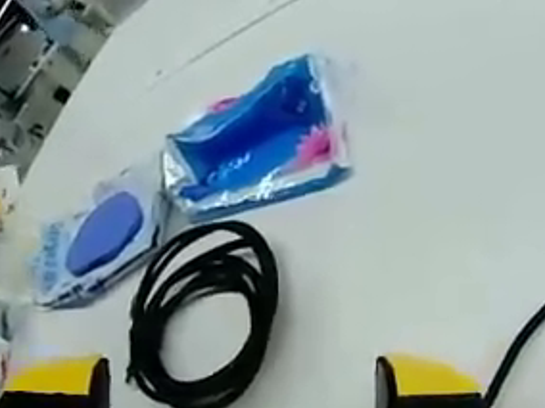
Am I right that the spot at pixel (298, 148) is closer to the camera than the spot at pixel (0, 106), or not?
A. Yes
B. No

A

Estimate the camera's range to the spot at pixel (54, 395).
A. 11.6 cm
B. 5.5 cm
C. 8.0 cm

C

For the spot at pixel (160, 317) and the spot at pixel (16, 45), whose distance to the camera is larger?
A. the spot at pixel (16, 45)
B. the spot at pixel (160, 317)

A

Estimate depth: the spot at pixel (81, 87).
A. 59.3 cm
B. 92.5 cm

B

How far would I have to move to get from the spot at pixel (160, 317) to the spot at pixel (16, 45) in a straight line?
A. 539.1 cm
B. 4454.3 cm
C. 1089.9 cm
D. 2203.3 cm

A

How far away from the viewer does the spot at pixel (380, 263) sit?
A. 17.9 cm
B. 75.9 cm
C. 8.7 cm
D. 36.8 cm

A

